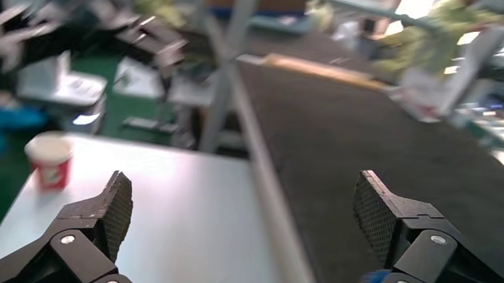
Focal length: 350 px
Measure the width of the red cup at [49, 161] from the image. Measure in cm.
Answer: 9.4 cm.
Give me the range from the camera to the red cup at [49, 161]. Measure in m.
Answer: 0.752 m.
